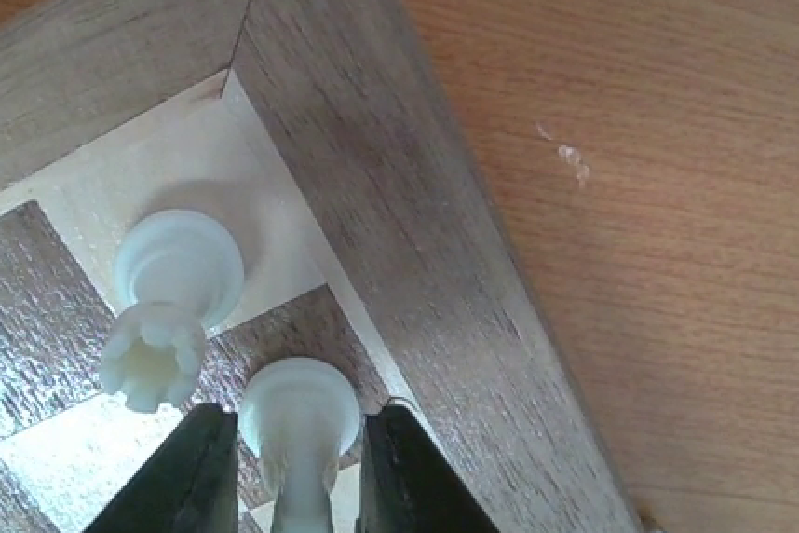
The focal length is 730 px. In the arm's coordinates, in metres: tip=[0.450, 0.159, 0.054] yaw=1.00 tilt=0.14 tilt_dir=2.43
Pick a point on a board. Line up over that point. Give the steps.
Board: at (338, 79)
Going straight down, the gripper lands at: (306, 445)
Offset right in the picture ~ 0.004 m
Offset up in the picture ~ 0.045 m
Picture right, in the arm's axes = (cos(yaw), sin(yaw)) = (cos(1.00), sin(1.00)) = (0.540, 0.841)
Picture up, in the arm's axes = (-sin(yaw), cos(yaw)) = (-0.841, 0.540)
Move = offset right * picture right + offset up * picture up = 0.004 * (0.540, 0.841) + 0.045 * (-0.841, 0.540) = (-0.036, 0.028) m
Goal = tip + move = (0.450, 0.159) + (-0.036, 0.028) = (0.414, 0.187) m
Distance to move = sqrt((-0.036)**2 + 0.028**2) = 0.046 m
Lined up before moving (within 0.02 m)? 0.046 >= 0.02, so no
